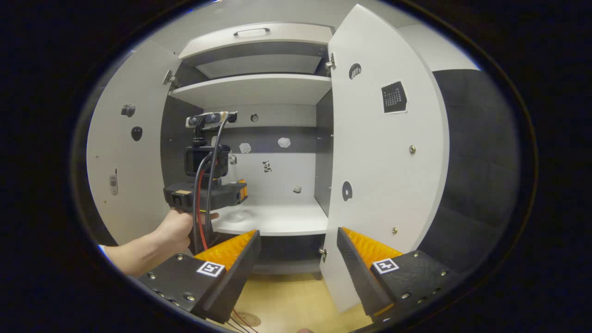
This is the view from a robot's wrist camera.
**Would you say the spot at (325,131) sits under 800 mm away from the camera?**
Yep.

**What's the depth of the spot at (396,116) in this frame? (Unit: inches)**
Around 5.0 in.

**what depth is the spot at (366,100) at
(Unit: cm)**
Around 18.5 cm.

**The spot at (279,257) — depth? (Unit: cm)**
Around 49.3 cm.

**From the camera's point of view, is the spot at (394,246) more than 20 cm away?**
Nope.

